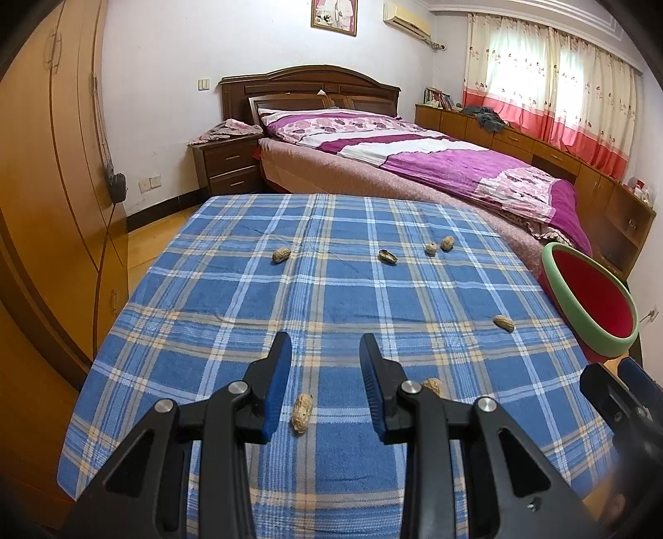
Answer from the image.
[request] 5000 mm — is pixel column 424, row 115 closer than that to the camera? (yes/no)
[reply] Yes
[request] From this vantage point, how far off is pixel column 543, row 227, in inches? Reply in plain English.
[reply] Seen from the camera, pixel column 543, row 227 lies at a depth of 22.5 in.
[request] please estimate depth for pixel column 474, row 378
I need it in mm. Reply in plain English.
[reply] The camera sees pixel column 474, row 378 at a depth of 187 mm.
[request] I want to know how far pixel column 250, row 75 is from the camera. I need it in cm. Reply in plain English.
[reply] The distance from the camera to pixel column 250, row 75 is 145.8 cm.
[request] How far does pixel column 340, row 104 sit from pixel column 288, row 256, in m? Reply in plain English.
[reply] The 3D distance between pixel column 288, row 256 and pixel column 340, row 104 comes to 2.345 m.
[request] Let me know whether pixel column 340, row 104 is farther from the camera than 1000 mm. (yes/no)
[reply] Yes
